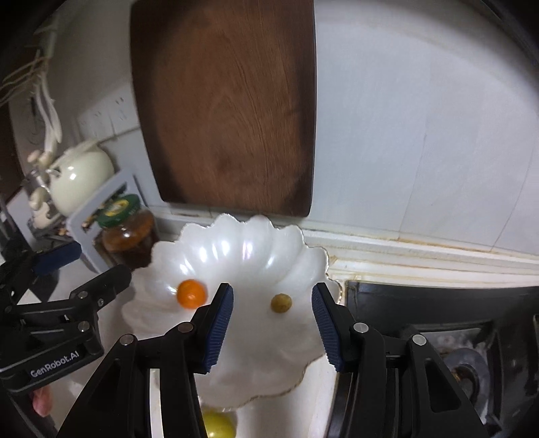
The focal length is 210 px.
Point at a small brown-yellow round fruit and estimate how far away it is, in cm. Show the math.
Pixel: (281, 302)
Edges: (270, 303), (292, 303)
Size in the image = 292 - 270 = 22 px
True size ≈ 2.9 cm
Depth = focal length · true size / size in the image = 210 · 2.9 / 22 = 27.7 cm
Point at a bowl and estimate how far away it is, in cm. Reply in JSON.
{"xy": [268, 348], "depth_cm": 23.1}
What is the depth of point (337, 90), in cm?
19.4
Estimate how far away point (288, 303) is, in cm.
26.1
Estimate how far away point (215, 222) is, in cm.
33.8
